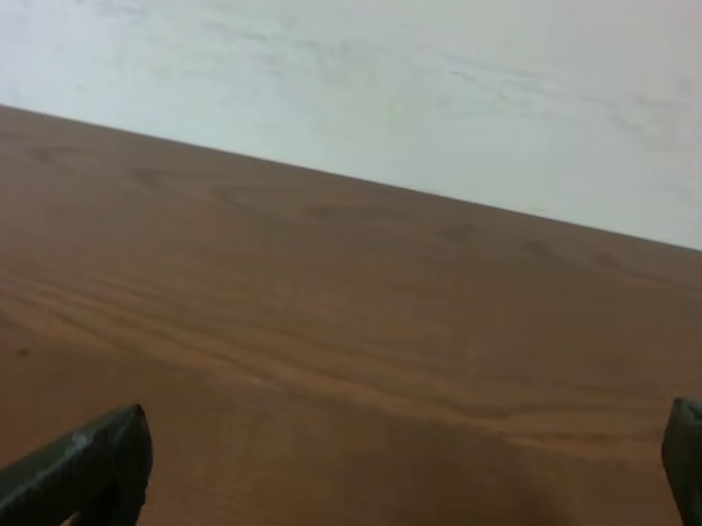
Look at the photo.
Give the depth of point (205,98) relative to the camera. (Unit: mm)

612 millimeters

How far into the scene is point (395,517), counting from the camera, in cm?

26.4 centimeters

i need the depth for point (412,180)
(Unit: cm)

59.9 centimeters

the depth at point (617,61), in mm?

489 millimeters

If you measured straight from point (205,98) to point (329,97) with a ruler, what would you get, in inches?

5.8 inches

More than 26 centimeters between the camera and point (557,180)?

yes

